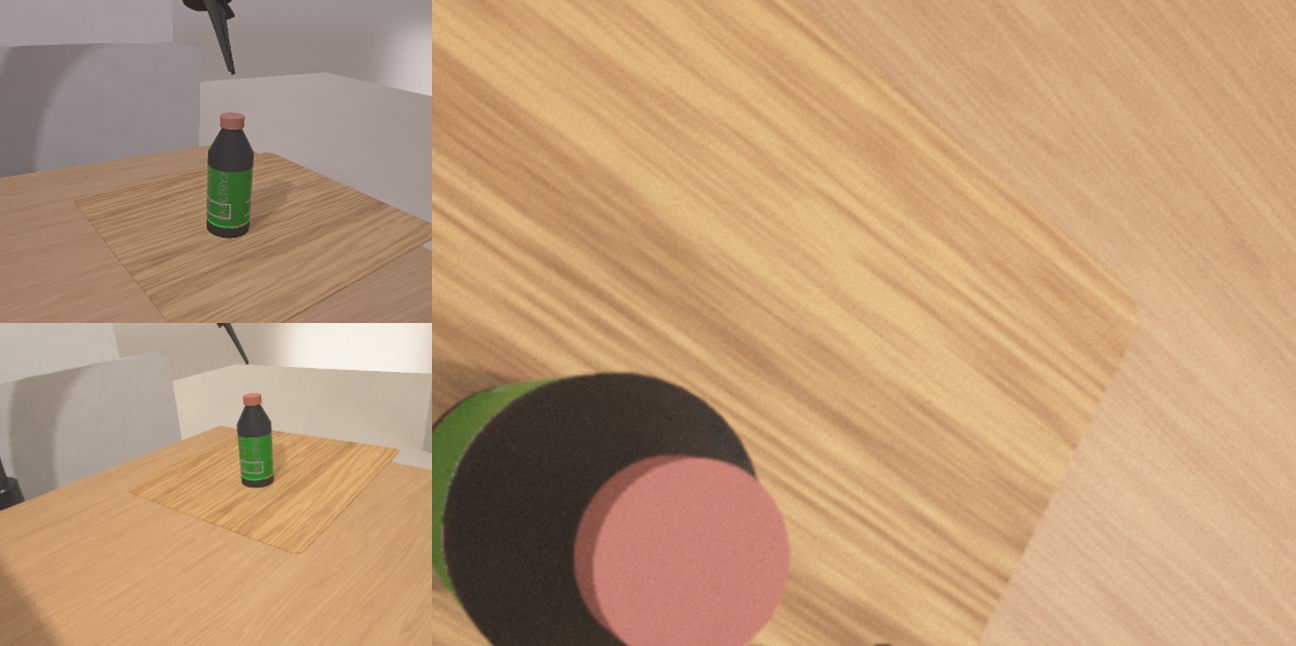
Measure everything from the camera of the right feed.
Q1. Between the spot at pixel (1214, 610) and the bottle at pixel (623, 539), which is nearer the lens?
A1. bottle at pixel (623, 539)

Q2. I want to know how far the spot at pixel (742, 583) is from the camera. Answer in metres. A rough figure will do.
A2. 0.17

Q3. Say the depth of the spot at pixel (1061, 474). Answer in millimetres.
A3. 380

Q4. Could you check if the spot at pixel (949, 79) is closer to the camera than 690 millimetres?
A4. yes

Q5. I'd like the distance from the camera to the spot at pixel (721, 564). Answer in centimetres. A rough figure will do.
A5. 16

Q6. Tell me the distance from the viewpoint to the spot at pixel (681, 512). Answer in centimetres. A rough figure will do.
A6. 16

